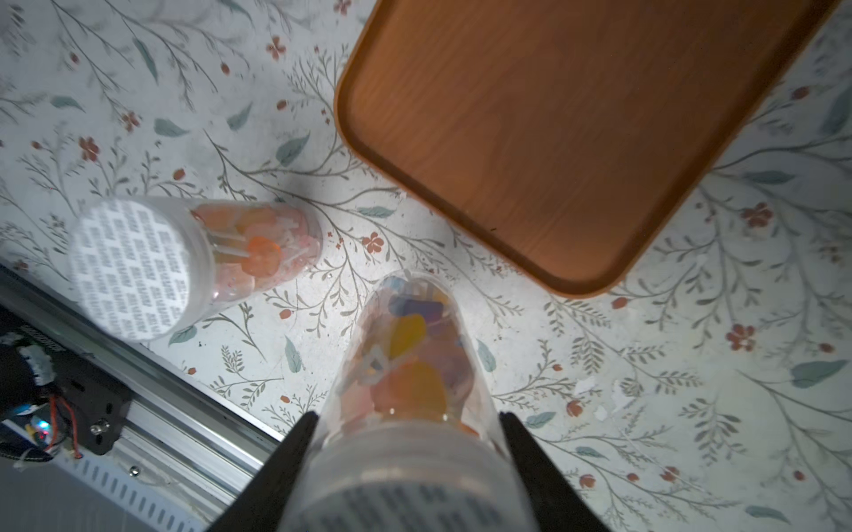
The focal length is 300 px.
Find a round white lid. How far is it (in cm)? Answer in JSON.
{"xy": [128, 256], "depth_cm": 11.4}
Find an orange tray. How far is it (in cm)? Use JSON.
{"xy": [548, 117], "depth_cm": 19.2}
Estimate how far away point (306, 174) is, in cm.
22.3
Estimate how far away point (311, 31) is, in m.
0.207
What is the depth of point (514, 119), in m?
0.195
